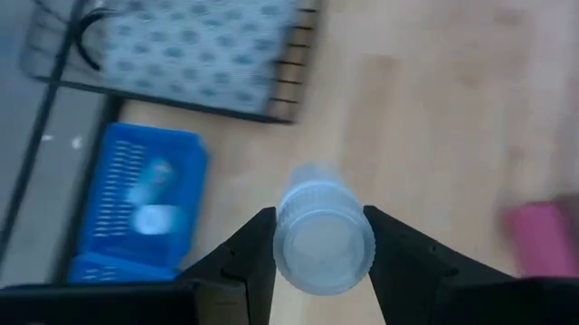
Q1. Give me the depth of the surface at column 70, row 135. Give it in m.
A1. 0.402 metres.

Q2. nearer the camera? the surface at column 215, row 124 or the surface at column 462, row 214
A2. The surface at column 462, row 214.

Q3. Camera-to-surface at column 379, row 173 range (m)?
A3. 0.344 metres.

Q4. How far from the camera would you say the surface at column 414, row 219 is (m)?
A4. 0.331 metres.

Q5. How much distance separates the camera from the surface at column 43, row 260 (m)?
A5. 0.385 metres.

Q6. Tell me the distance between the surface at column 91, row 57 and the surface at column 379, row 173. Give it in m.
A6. 0.390 metres.

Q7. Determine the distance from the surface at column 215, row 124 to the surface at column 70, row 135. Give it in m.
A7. 0.209 metres.

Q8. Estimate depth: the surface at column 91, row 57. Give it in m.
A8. 0.372 metres.

